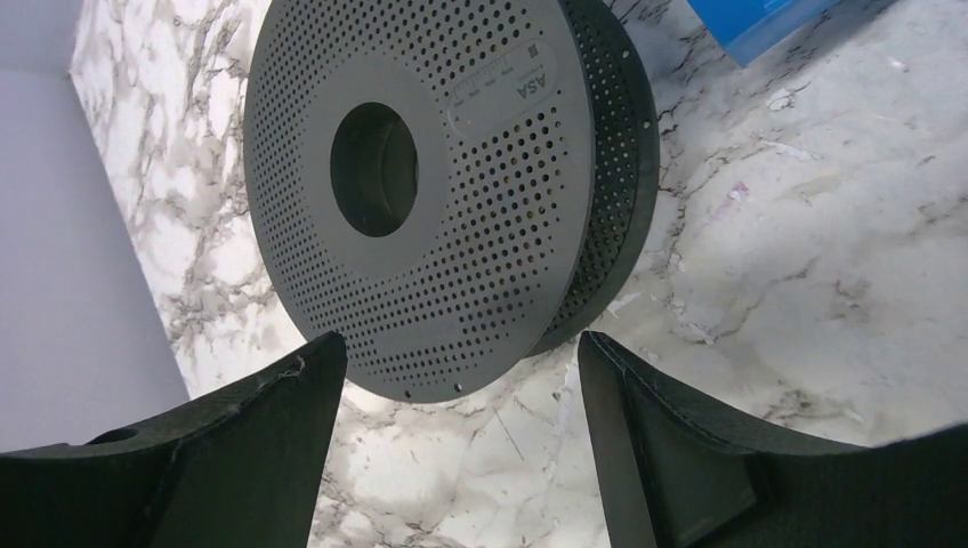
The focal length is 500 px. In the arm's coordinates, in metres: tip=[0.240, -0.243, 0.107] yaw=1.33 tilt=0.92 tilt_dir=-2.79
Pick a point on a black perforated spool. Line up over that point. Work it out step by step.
Black perforated spool: pixel (425, 183)
Going straight down, the gripper lands at: (516, 323)
Offset right in the image ≈ -0.041 m
Offset up in the image ≈ 0.049 m
Image right, in the arm's axes = (cos(yaw), sin(yaw)) = (cos(1.33), sin(1.33)) = (0.238, 0.971)
Image up, in the arm's axes = (-sin(yaw), cos(yaw)) = (-0.971, 0.238)
Move = offset right × image right + offset up × image up = -0.041 × (0.238, 0.971) + 0.049 × (-0.971, 0.238) = (-0.057, -0.028) m
Goal = tip + move = (0.240, -0.243) + (-0.057, -0.028) = (0.183, -0.271) m
Length of the move = √((-0.057)² + (-0.028)²) = 0.064 m
Lined up before the move (within 0.02 m)? 0.064 ≥ 0.02, so no
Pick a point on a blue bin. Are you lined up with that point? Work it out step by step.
Blue bin: pixel (751, 23)
Going straight down, the gripper lands at: (516, 323)
Offset right in the image ≈ 0.067 m
Offset up in the image ≈ 0.087 m
Image right, in the arm's axes = (cos(yaw), sin(yaw)) = (cos(1.33), sin(1.33)) = (0.238, 0.971)
Image up, in the arm's axes = (-sin(yaw), cos(yaw)) = (-0.971, 0.238)
Move = offset right × image right + offset up × image up = 0.067 × (0.238, 0.971) + 0.087 × (-0.971, 0.238) = (-0.069, 0.086) m
Goal = tip + move = (0.240, -0.243) + (-0.069, 0.086) = (0.171, -0.157) m
Length of the move = √((-0.069)² + 0.086²) = 0.110 m
Lined up (within 0.02 m)? 0.110 ≥ 0.02, so no
